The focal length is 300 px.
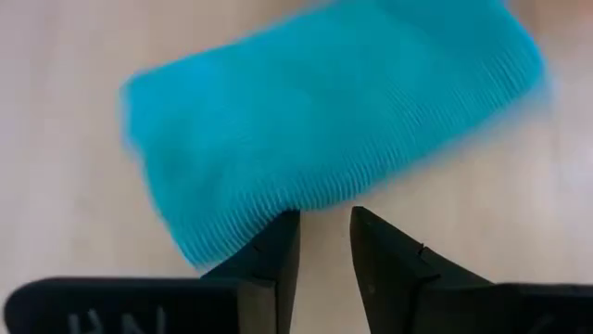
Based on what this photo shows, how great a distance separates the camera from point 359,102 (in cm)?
11.5

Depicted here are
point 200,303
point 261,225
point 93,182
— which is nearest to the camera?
point 200,303

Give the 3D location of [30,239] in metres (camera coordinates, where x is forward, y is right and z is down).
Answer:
(0.126, -0.114, 0.030)

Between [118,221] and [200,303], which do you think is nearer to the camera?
[200,303]

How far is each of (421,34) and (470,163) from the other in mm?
59

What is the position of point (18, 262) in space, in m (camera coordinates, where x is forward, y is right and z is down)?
(0.124, -0.117, 0.039)

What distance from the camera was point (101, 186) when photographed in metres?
0.130

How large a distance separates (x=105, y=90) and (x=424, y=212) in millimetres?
155

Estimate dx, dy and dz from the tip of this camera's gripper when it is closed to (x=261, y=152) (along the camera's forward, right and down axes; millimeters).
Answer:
(1, -24, -25)

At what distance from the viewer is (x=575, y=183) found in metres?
0.128

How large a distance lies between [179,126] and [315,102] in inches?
2.09

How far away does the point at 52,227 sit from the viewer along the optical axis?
0.127 metres

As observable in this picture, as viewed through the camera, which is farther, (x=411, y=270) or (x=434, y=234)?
(x=434, y=234)

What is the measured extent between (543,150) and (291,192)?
114 mm

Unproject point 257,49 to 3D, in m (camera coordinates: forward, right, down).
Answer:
(0.119, -0.017, -0.048)

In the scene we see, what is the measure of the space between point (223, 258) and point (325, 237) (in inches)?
1.65

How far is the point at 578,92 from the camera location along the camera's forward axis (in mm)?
137

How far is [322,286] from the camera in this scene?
0.121m

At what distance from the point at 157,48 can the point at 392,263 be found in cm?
14.1

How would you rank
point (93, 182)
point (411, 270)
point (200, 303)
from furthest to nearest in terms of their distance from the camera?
point (93, 182)
point (411, 270)
point (200, 303)

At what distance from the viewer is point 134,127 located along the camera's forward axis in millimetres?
117

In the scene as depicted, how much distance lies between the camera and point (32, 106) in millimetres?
138

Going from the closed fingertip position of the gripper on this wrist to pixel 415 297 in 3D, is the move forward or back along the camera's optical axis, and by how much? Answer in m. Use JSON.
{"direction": "back", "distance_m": 0.051}

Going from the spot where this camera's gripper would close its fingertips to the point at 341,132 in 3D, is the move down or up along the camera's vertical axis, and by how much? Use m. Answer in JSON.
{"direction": "up", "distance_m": 0.033}

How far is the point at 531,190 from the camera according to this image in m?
0.128

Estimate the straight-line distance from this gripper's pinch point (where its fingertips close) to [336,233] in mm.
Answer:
18

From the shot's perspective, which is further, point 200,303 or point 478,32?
point 478,32
